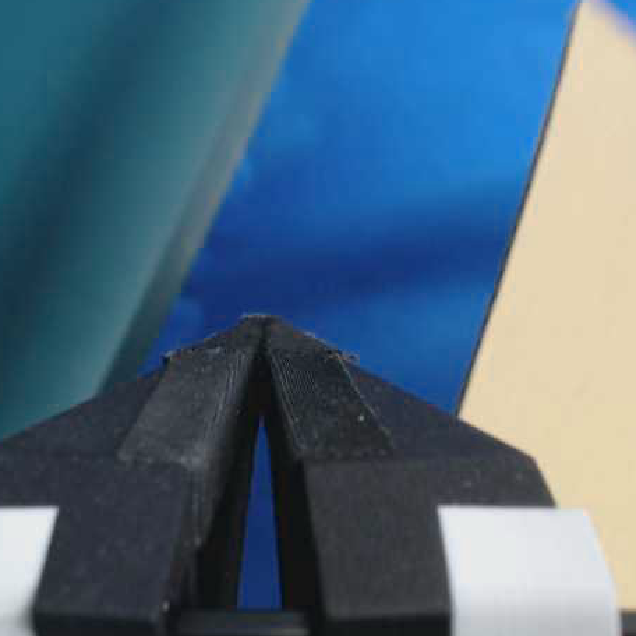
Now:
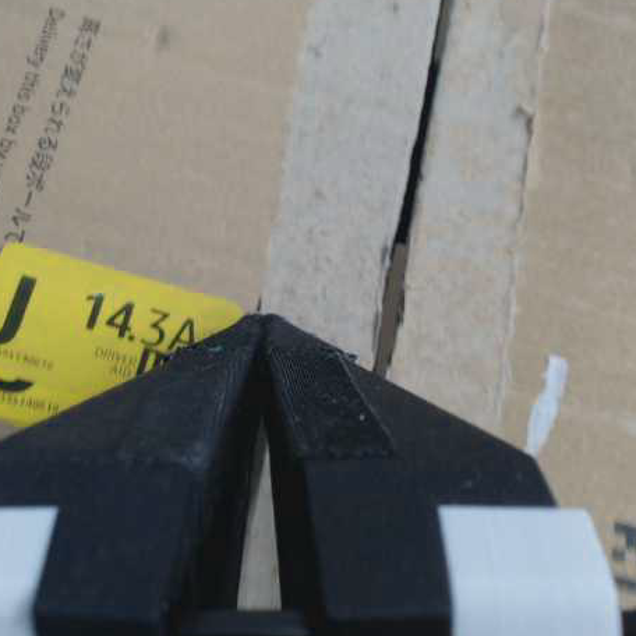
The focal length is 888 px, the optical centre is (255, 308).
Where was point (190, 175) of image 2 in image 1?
out of view
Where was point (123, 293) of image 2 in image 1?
out of view
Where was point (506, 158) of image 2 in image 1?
out of view
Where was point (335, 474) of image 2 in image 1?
on the gripper
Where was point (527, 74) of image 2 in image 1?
out of view
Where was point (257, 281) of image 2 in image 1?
out of view
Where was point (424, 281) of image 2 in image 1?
out of view
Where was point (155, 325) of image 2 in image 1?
out of view
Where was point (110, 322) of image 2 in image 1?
out of view
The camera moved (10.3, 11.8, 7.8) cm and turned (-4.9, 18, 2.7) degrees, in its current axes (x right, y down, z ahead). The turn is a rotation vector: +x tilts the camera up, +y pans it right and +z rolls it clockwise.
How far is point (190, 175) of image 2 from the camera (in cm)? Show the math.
Same point in image 1: out of view, so can't triangulate
Depth by eye ~ 19.1 cm
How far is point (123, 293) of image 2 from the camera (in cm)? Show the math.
Same point in image 1: out of view, so can't triangulate
Depth by eye ~ 18.1 cm
